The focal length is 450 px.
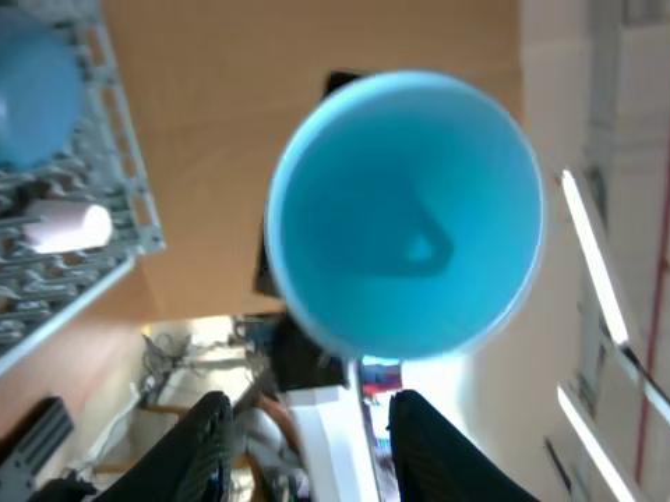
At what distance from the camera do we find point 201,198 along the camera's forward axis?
882 millimetres

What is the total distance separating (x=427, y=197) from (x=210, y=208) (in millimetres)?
767

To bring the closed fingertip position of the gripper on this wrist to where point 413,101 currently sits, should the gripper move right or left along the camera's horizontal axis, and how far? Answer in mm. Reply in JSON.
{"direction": "right", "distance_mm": 29}

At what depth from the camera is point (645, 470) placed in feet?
11.49

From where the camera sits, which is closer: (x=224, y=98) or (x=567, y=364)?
(x=224, y=98)

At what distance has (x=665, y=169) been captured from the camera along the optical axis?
2.82 meters

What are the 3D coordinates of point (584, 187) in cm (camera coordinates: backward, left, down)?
(-300.0, -160.6, -41.2)

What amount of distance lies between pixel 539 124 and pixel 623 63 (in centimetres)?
57.2

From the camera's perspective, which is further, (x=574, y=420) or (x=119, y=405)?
(x=574, y=420)

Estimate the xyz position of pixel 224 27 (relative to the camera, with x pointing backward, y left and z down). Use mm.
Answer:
(-766, 191, -385)

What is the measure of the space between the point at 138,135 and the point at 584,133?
120.45 inches

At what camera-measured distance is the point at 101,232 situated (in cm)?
61.0

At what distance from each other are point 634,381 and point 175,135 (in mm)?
3711

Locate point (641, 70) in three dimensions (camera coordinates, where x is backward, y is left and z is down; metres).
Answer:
(-2.649, -1.741, -1.030)

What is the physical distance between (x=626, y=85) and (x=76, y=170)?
2989 mm

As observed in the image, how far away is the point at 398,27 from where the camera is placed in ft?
2.48

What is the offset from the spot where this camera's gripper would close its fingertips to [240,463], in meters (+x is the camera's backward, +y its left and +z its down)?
(-1.705, 0.375, 0.822)

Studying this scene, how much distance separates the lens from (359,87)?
12.3 centimetres

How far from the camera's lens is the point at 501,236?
14.7cm

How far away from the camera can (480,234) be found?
157mm

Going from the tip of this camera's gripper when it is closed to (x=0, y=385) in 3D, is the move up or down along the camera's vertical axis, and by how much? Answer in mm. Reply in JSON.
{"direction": "down", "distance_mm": 139}

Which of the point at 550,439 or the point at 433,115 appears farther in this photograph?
the point at 550,439

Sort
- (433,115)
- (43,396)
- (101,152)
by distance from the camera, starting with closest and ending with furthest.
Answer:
(433,115), (43,396), (101,152)

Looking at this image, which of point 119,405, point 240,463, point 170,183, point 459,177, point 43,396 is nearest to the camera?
point 459,177

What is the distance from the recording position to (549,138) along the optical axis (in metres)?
3.12

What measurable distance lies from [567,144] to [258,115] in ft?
9.50

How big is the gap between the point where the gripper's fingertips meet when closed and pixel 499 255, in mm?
85
